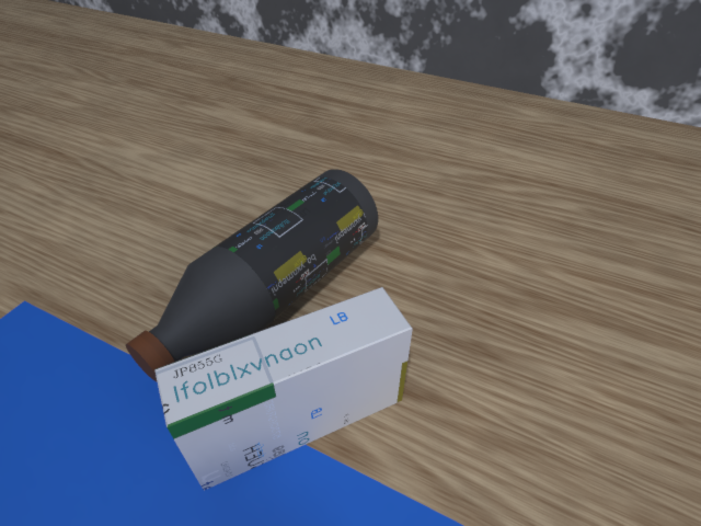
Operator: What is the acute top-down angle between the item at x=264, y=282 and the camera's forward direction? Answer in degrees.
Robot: 38°
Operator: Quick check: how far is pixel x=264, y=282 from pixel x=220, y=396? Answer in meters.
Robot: 0.10 m
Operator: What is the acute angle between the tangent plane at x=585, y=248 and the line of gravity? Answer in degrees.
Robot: 90°
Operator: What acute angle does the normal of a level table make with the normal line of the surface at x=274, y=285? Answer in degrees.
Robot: 63°
